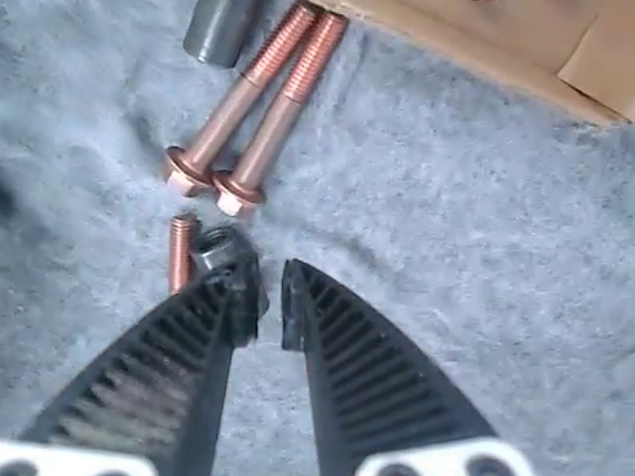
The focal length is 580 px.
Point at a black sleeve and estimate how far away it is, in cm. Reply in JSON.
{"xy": [226, 12], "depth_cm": 17.6}
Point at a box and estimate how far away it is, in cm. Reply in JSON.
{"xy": [614, 65], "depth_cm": 17.1}
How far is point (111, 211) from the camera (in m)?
0.214
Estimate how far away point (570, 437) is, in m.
0.250
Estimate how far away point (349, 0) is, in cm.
15.1
